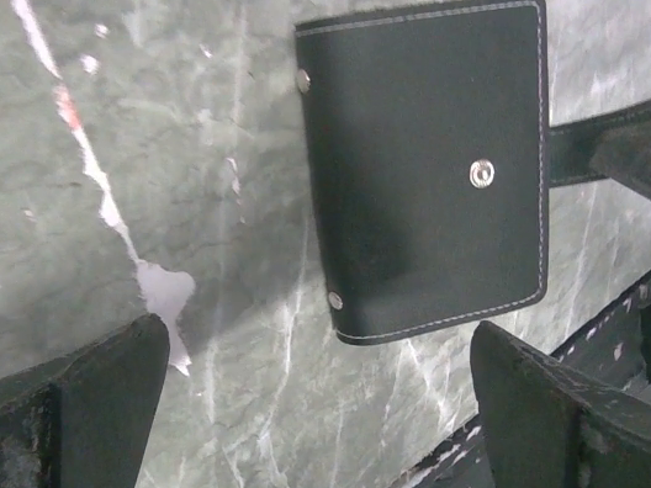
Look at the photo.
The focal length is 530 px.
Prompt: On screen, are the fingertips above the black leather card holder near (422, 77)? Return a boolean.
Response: false

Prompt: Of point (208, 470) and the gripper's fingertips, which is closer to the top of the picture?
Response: the gripper's fingertips

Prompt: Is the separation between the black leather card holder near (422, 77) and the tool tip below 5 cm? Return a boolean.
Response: false

